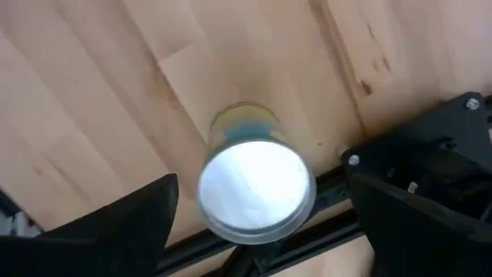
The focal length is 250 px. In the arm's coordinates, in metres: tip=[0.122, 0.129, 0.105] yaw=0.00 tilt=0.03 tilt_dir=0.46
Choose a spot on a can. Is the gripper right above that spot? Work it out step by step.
Can: pixel (257, 193)
Spot straight below the gripper: (262, 161)
Offset right in the image ~ -0.002 m
Offset up in the image ~ -0.019 m
Image right, in the arm's axes = (cos(yaw), sin(yaw)) = (cos(0.00), sin(0.00)) = (1.000, 0.000)
Image up, in the arm's axes = (-sin(yaw), cos(yaw)) = (0.000, 1.000)
Move = offset right * image right + offset up * image up = -0.002 * (1.000, 0.000) + (-0.019) * (0.000, 1.000) = (-0.002, -0.019) m
New position = tip + move = (0.122, 0.129) + (-0.002, -0.019) = (0.120, 0.110) m
Length of the move = sqrt((-0.002)**2 + (-0.019)**2) = 0.019 m
Lined up (within 0.02 m)? 0.019 < 0.02, so yes
